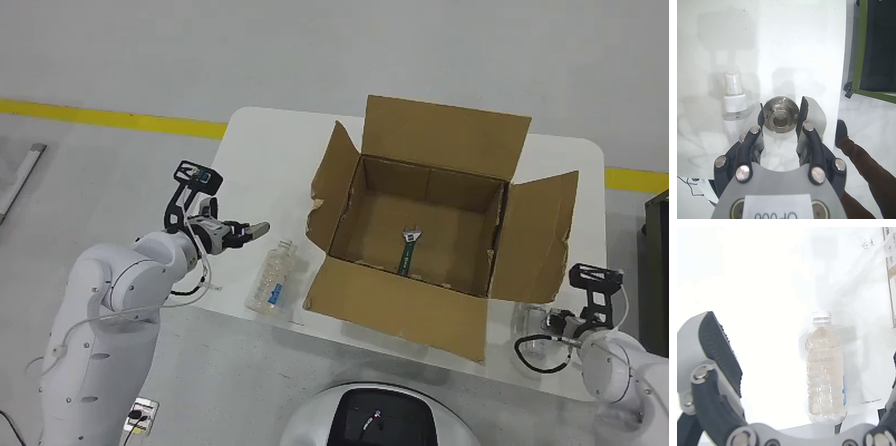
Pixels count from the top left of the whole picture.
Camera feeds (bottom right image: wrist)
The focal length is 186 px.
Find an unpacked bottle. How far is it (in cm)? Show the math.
Pixel: (825, 375)
Endpoints: (822, 311), (827, 422)
Apparent span = sqrt((827 - 822)^2 + (422 - 311)^2) = 111 px
Actual span: about 16.8 cm
Depth = focal length * actual span / apparent span = 186 * 16.8 / 111 = 28.2 cm
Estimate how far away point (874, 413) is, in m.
0.35
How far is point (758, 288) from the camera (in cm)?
34.4
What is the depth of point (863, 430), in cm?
6.2
